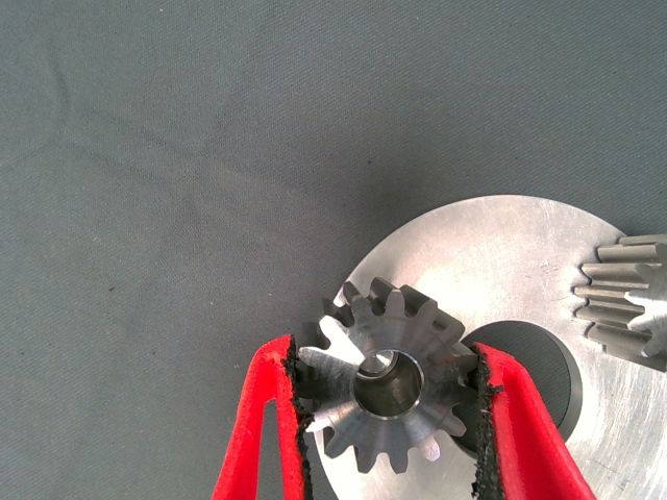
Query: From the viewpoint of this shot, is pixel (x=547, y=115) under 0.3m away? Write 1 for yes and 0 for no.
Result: 1
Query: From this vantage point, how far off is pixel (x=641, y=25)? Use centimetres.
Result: Close to 14.9cm.
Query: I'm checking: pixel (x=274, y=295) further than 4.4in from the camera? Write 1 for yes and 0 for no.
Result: 1
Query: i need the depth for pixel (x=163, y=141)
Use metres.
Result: I'd estimate 0.142m.
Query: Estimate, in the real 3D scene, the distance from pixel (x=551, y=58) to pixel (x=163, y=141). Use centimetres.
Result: approx 14.4cm
